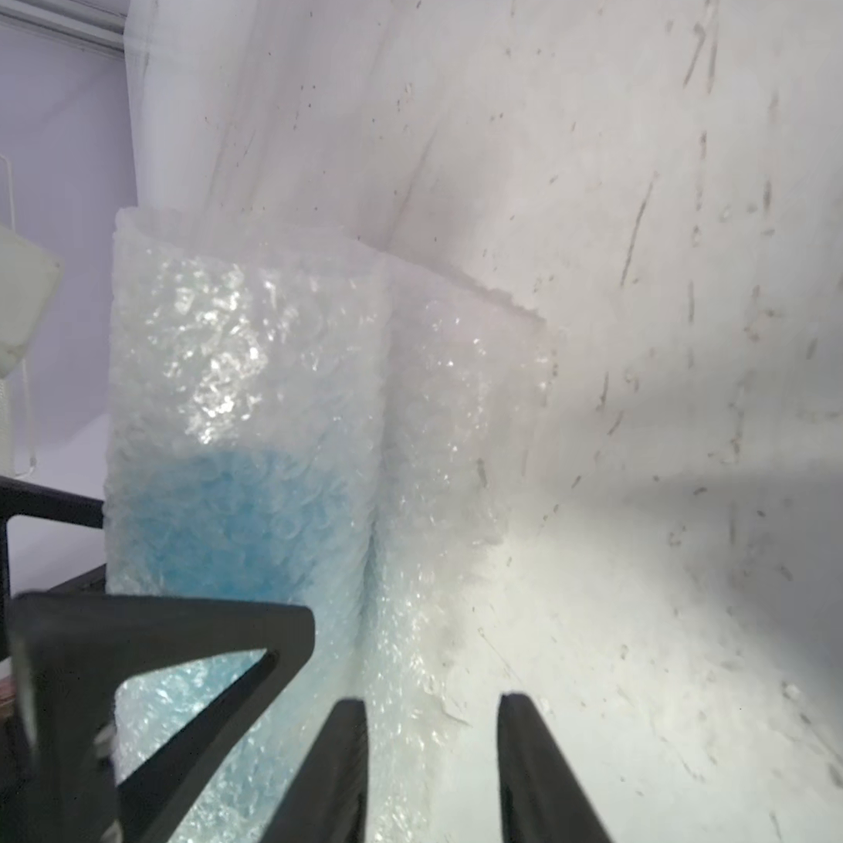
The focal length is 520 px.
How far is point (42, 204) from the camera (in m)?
0.588
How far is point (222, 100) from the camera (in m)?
0.337
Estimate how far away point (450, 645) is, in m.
0.178
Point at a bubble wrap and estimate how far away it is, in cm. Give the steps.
Pixel: (319, 447)
Endpoints: (107, 554), (472, 565)
Size in pixels = √((472 - 107)² + (565 - 554)²) = 365 px
Physical size ≈ 10.8 cm
Distance = focal length · physical size / size in pixels = 520 · 10.8 / 365 = 15.4 cm
